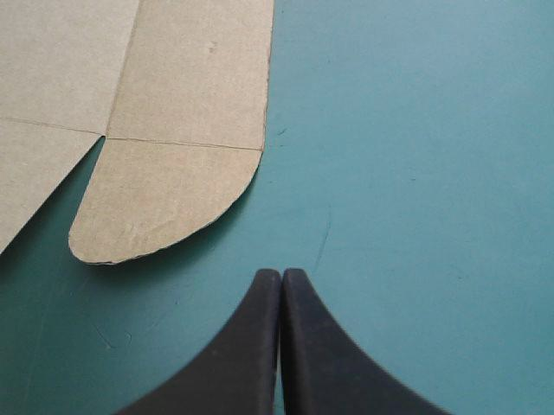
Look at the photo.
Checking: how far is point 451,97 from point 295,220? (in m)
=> 0.138 meters
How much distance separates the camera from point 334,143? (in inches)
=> 10.1 inches
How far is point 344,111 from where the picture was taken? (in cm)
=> 26.9 centimeters
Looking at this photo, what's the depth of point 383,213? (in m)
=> 0.234 meters
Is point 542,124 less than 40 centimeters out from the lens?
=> yes
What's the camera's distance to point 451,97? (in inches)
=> 11.0 inches
